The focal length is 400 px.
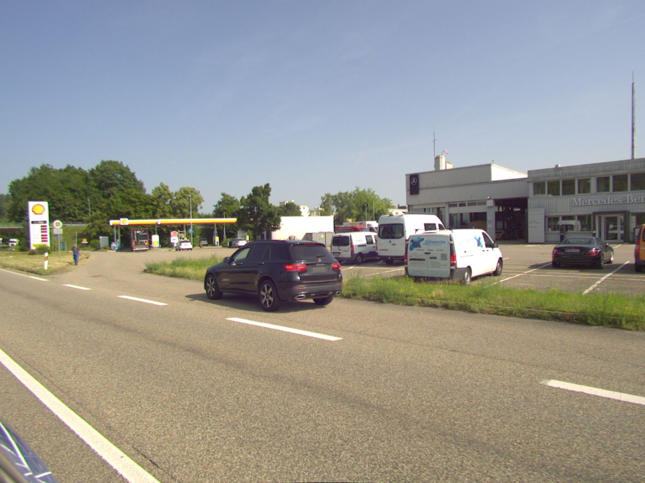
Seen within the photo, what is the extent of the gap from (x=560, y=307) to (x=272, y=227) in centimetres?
5526

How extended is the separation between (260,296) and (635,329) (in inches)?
295

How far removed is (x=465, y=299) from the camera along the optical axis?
378 inches

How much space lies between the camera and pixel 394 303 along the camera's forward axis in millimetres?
10533

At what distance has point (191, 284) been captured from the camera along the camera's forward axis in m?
17.2

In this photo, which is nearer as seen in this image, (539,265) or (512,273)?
(512,273)

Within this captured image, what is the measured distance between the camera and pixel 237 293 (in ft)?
34.2

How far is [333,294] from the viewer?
833cm

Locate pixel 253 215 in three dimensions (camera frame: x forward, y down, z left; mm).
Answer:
(63542, -3929, 10878)

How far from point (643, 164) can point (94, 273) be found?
132 feet

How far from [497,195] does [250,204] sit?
35687 mm

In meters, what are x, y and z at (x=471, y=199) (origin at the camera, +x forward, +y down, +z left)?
(45.19, -4.66, -16.90)

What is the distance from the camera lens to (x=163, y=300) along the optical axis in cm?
1198

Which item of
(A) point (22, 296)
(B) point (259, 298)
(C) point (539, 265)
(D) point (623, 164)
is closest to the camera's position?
(B) point (259, 298)

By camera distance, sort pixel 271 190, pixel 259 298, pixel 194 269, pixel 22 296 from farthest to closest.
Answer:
1. pixel 271 190
2. pixel 194 269
3. pixel 22 296
4. pixel 259 298

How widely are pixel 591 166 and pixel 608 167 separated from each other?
124cm

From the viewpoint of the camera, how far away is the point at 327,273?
836 cm

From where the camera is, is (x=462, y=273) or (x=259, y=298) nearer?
(x=259, y=298)

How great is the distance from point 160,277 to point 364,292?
1531cm

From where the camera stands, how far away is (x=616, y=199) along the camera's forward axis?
32270 mm

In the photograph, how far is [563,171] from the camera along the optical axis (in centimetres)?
3475

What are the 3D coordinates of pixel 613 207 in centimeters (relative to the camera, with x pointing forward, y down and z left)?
(3245, -274, -2378)

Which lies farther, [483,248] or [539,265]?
[539,265]
